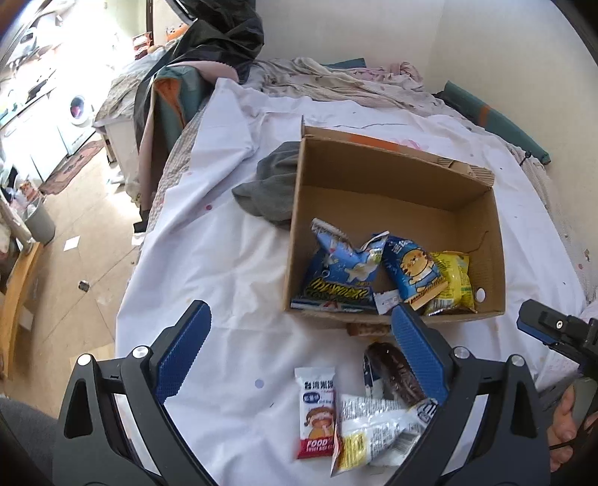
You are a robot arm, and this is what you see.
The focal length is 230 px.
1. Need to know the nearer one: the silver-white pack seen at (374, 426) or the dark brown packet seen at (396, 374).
silver-white pack
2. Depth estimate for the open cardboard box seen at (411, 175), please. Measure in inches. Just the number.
10.5
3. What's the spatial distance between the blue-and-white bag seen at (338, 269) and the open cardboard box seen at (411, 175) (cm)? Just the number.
15.7
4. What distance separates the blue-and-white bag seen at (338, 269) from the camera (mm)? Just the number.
237
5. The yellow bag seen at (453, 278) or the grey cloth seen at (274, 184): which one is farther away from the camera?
grey cloth
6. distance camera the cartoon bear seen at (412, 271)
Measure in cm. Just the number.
26.0
